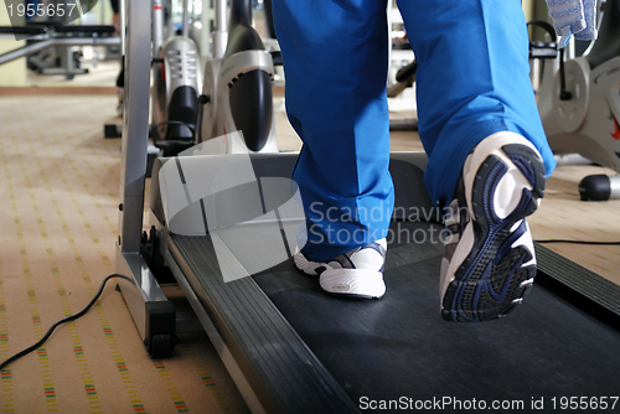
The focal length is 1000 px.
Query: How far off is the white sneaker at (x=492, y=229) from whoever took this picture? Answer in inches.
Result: 54.0 inches.
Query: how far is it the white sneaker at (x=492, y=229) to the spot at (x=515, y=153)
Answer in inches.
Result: 4.8 inches.
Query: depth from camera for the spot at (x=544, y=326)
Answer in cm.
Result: 175.5 centimeters.
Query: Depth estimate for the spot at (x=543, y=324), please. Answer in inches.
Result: 69.5 inches.
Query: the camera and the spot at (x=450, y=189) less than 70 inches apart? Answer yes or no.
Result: Yes.
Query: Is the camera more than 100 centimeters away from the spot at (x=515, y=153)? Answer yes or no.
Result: Yes.
